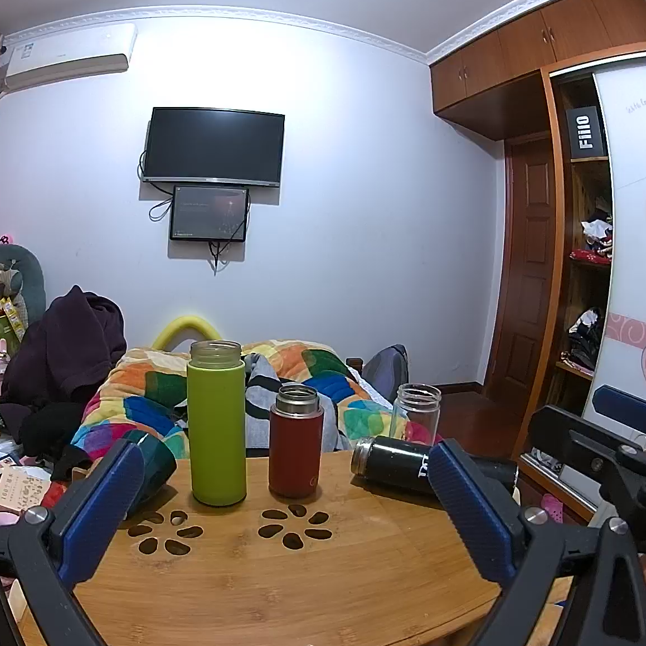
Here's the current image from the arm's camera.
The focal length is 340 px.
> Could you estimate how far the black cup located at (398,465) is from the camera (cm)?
37.6cm, roughly.
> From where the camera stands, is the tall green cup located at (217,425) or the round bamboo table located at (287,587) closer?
That would be the round bamboo table.
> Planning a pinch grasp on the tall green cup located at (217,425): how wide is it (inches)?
roughly 2.4in
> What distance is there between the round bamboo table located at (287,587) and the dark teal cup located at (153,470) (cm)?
approx 18.3cm
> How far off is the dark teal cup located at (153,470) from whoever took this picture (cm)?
Around 32.8cm.
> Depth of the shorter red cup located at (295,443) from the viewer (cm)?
Depth: 36.4cm.
